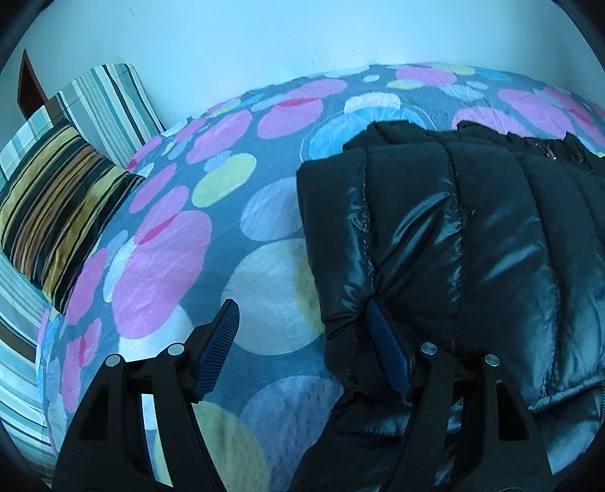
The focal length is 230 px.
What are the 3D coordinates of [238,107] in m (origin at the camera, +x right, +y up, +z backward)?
(-0.156, 0.331, -0.479)

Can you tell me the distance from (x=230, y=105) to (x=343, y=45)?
336 mm

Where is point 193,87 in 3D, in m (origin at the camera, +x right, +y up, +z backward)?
(-0.354, 0.502, -0.561)

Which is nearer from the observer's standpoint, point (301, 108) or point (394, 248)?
point (394, 248)

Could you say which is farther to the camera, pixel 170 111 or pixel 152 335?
pixel 170 111

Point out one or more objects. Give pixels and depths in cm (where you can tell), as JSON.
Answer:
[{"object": "white wall", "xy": [265, 38]}, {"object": "spotted cover", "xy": [182, 257], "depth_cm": 21.5}, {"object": "shiny black quilted puffer jacket", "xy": [473, 235], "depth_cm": 8.7}]

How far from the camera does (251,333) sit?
145 mm

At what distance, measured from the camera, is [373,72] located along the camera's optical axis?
1.206 feet

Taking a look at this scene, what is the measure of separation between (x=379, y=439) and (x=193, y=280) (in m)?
0.185

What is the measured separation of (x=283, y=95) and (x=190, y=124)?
347mm

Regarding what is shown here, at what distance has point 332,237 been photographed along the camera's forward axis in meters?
0.118

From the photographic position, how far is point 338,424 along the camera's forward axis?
0.085 m

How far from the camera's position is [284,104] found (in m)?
0.373

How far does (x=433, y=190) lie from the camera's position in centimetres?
10.1

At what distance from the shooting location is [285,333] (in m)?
0.139

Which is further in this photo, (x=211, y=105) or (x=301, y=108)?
(x=211, y=105)

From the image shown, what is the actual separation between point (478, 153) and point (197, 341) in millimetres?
164

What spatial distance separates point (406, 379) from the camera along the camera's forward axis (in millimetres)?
62
